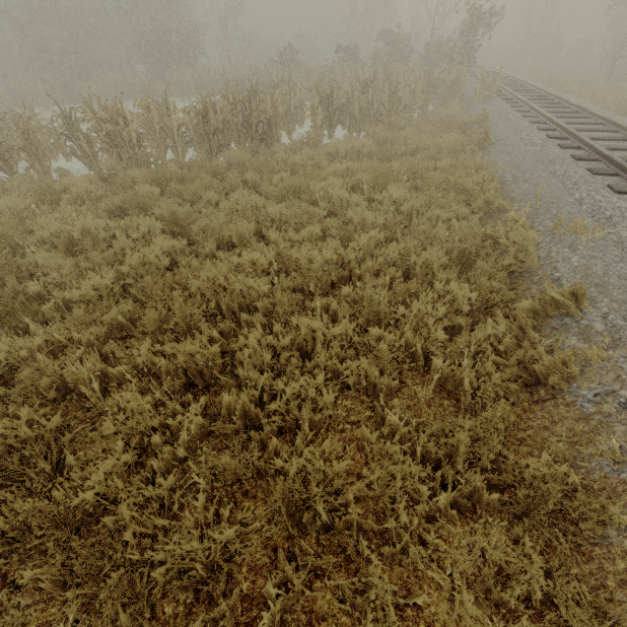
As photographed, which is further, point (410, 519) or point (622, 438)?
point (622, 438)

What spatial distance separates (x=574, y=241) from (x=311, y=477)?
5126 millimetres

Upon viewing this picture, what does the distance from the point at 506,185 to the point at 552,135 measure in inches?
145

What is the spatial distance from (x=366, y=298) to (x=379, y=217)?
2.42 m

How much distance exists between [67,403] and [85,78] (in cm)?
3066

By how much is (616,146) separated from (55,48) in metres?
29.9

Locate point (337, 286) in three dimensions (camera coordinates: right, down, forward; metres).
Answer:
(0.37, -0.41, 5.01)

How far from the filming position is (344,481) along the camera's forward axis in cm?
253

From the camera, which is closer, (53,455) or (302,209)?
(53,455)

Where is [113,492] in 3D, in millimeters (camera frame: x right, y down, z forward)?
(-1589, 1421, 2575)

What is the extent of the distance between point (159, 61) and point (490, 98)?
22203 millimetres

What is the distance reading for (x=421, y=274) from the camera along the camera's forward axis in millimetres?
4658

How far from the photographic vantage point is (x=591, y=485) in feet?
8.35

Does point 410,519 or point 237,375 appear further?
point 237,375

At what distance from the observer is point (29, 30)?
21.1 m

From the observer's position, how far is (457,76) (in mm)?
14963

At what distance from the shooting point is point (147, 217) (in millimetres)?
5666

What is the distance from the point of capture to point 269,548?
245cm

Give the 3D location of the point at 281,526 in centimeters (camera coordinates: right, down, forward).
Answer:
(-24, 157, 239)

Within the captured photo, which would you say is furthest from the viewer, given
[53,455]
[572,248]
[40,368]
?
[572,248]

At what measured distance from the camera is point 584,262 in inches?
173

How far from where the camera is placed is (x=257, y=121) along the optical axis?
10.4m

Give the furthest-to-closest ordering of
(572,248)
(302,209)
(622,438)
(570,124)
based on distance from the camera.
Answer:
(570,124), (302,209), (572,248), (622,438)
